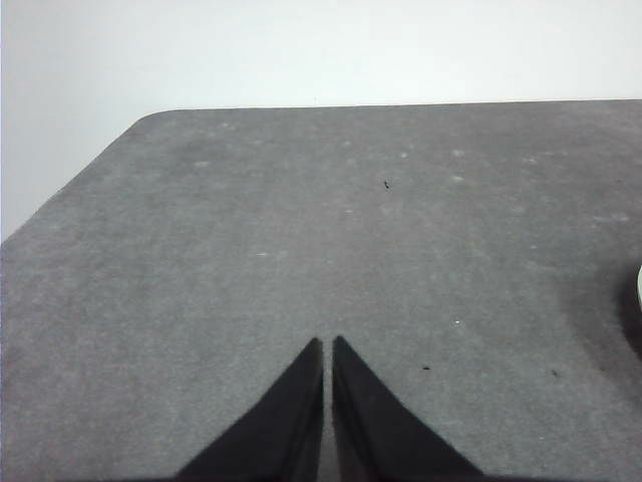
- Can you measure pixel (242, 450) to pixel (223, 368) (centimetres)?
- The distance is about 20.7 centimetres.
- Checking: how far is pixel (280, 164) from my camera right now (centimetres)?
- Around 52.3 centimetres.
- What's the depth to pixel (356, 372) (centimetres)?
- That's 10.0 centimetres.
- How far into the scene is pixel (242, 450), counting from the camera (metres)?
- 0.073 metres.
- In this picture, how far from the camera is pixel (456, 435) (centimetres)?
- That's 23.0 centimetres.
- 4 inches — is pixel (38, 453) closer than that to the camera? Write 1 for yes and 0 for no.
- 0
